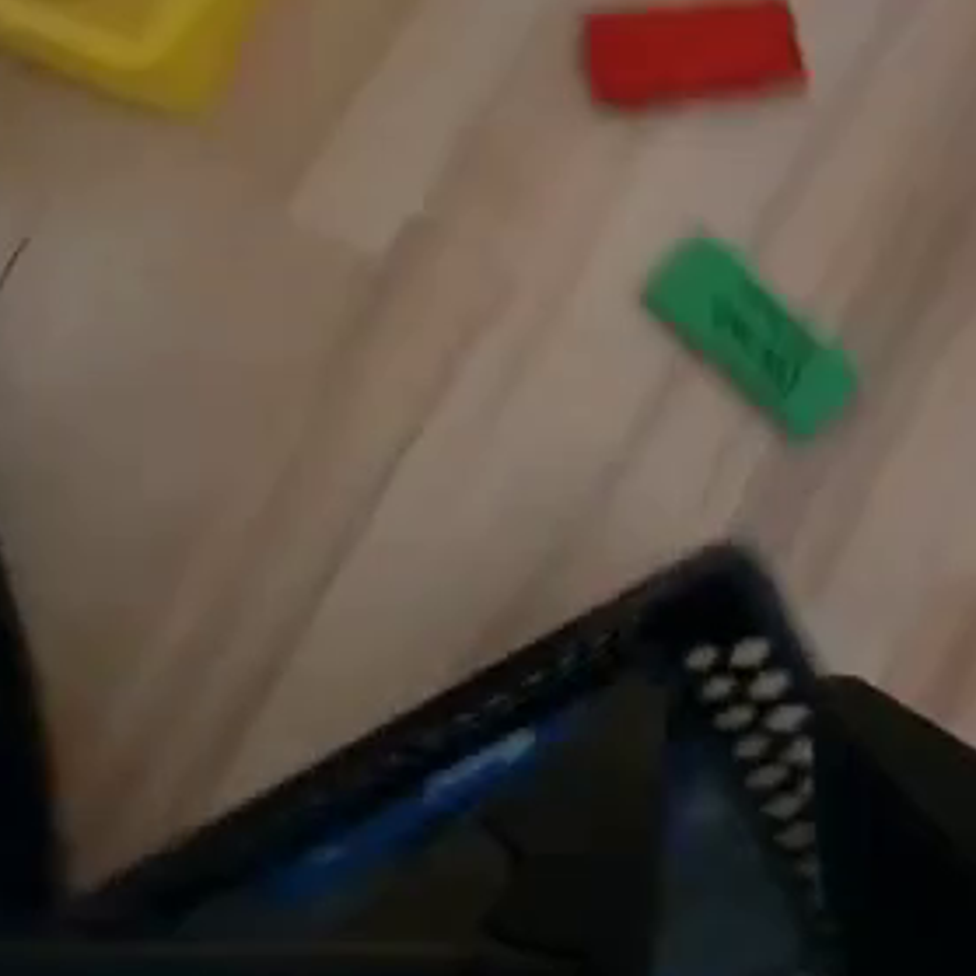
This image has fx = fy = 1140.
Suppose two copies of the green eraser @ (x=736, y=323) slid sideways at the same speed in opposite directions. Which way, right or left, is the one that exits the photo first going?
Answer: right
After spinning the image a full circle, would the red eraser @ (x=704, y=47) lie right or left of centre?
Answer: right
